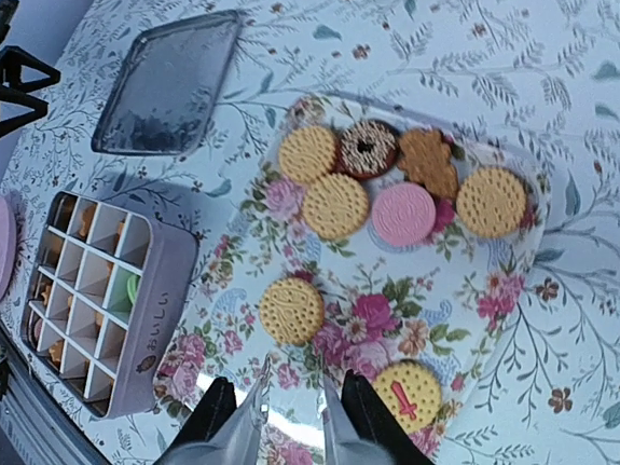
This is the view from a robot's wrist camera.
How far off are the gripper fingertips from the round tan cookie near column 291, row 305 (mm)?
Around 156 millimetres, I'd say.
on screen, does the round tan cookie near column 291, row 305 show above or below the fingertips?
The round tan cookie near column 291, row 305 appears above the fingertips in the picture.
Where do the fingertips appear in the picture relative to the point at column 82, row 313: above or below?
The fingertips appear below the point at column 82, row 313 in the picture.
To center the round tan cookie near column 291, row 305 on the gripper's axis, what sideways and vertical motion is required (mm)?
The gripper should go 4 millimetres right and 82 millimetres down.
